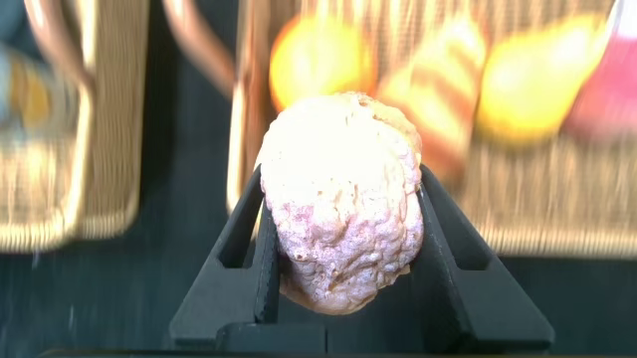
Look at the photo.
Which is nearer in depth, the crusty bread roll located at <339, 199> or the spot at pixel <534, 29>?
the crusty bread roll located at <339, 199>
Check which of the spot at pixel <146, 161> and the spot at pixel <114, 42> is farther from the camera.
the spot at pixel <146, 161>
What's the range from the camera to the spot at pixel <225, 218>? I need it in centimetres.
26.0 cm
the depth at the spot at pixel <473, 270>? I need it in centimetres.
7.7 cm
I want to know how far the spot at pixel <471, 197> is from the camera. I need it in centimetres.
25.5 cm
What's the camera's distance to the spot at pixel <599, 41>? I need it in centimetres.
17.7 cm
